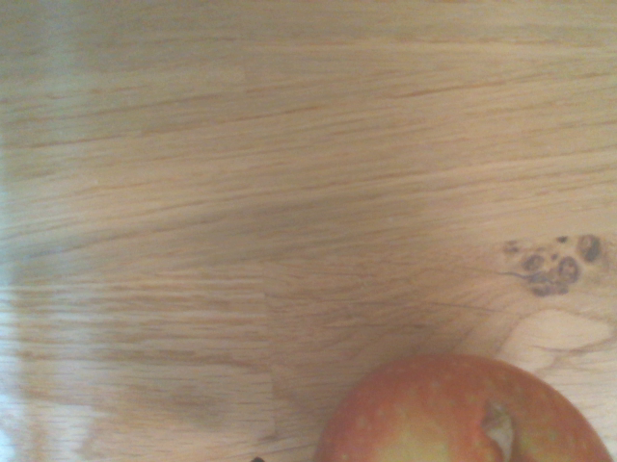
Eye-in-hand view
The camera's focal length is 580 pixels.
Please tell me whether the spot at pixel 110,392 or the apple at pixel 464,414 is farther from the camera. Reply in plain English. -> The spot at pixel 110,392 is further away.
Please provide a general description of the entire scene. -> A red apple with yellow patches rests on a light brown wooden surface and is partly cut off by the bottom edge of the photograph. The wood displays visible grain and a cluster of dark knots on the right, while most of the surface is otherwise empty. Brighter light falls along the left edge.
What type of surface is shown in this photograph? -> The photograph shows a light brown wooden surface with visible grain.
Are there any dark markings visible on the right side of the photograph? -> Yes, there are.
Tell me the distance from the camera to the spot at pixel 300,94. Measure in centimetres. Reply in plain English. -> Somewhere near 15.5 cm.
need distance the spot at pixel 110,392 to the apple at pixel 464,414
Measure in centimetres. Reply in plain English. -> Approximately 9.2 cm.
